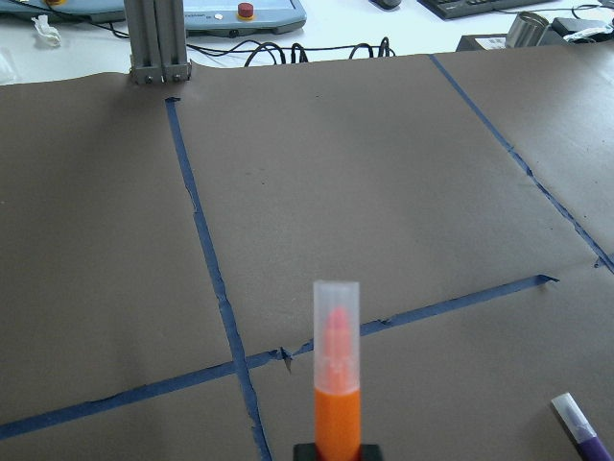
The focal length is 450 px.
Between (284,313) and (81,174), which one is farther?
(81,174)

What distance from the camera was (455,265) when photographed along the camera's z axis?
1.447ft

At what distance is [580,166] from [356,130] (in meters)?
0.292

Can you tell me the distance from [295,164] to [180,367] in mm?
253

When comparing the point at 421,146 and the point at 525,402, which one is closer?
the point at 525,402

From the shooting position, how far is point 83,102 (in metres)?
0.516

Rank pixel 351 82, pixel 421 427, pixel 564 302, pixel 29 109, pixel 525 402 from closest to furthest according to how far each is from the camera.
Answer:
pixel 421 427, pixel 525 402, pixel 564 302, pixel 29 109, pixel 351 82

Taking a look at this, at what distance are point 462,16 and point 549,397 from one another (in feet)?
3.039

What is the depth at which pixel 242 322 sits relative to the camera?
373 millimetres

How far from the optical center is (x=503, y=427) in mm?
346

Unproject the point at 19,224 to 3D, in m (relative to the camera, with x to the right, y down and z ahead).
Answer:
(-0.261, -0.008, 0.403)

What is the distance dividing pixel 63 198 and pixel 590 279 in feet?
1.735

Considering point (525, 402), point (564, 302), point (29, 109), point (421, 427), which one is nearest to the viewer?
point (421, 427)

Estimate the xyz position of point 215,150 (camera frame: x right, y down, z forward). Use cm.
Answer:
(-10.2, -9.2, 49.7)

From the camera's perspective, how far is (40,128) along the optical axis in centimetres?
48.1

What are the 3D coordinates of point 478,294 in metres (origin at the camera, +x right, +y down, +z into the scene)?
(0.162, 0.058, 0.423)

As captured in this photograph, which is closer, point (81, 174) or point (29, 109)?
point (81, 174)

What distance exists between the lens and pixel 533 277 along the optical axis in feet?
1.462

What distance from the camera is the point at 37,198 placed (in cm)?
42.3

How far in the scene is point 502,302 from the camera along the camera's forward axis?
42.1 cm

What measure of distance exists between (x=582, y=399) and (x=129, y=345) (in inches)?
14.69

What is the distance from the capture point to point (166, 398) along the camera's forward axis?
0.327 metres

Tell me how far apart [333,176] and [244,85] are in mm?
187
